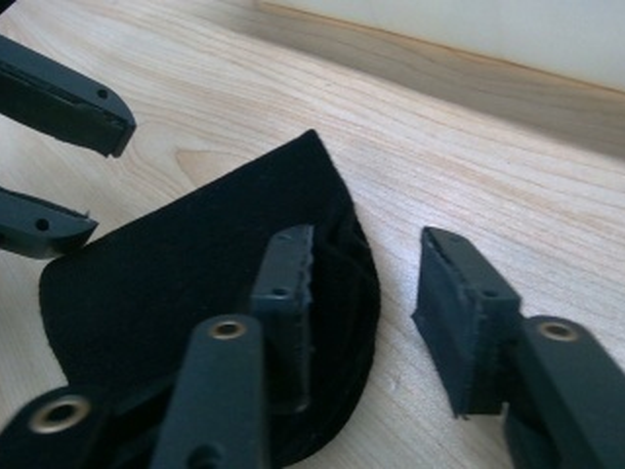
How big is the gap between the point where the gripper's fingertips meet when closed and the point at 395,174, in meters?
0.048

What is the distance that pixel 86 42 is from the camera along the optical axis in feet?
1.015

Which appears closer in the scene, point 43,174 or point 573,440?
point 573,440

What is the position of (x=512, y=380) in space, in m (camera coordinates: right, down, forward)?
(0.034, 0.025, 0.071)

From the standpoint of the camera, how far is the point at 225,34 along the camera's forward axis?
0.237m

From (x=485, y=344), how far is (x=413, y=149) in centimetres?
9.3

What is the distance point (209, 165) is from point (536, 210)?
131mm

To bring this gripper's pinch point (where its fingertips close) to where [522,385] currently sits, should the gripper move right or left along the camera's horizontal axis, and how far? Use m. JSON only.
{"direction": "right", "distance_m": 0.020}

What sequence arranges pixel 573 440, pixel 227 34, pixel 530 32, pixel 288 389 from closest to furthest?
pixel 573 440
pixel 288 389
pixel 530 32
pixel 227 34

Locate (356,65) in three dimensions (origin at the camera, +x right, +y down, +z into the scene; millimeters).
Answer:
(19, -73, 182)

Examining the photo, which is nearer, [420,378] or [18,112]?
[420,378]

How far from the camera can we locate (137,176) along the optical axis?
20.4 cm

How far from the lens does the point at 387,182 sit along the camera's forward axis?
147 mm

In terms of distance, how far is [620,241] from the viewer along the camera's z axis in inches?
4.28

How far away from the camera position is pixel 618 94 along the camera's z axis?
128mm

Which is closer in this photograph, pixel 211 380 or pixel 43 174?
pixel 211 380

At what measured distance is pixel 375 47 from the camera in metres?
0.182

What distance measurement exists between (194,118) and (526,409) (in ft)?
0.623

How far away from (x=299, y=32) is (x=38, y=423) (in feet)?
0.661

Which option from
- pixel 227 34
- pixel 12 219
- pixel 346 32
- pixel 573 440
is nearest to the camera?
pixel 573 440

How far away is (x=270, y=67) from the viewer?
0.674ft

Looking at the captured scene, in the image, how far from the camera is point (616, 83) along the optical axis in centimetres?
12.4

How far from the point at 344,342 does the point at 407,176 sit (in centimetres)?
7.1

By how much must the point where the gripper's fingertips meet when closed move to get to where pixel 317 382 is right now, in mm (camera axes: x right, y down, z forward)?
(-12, 24, -19)

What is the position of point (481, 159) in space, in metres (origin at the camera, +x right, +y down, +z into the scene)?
(0.055, -0.025, 0.137)

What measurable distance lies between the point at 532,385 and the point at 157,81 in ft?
0.796

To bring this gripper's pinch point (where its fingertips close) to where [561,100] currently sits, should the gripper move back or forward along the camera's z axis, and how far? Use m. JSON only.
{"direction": "forward", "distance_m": 0.023}
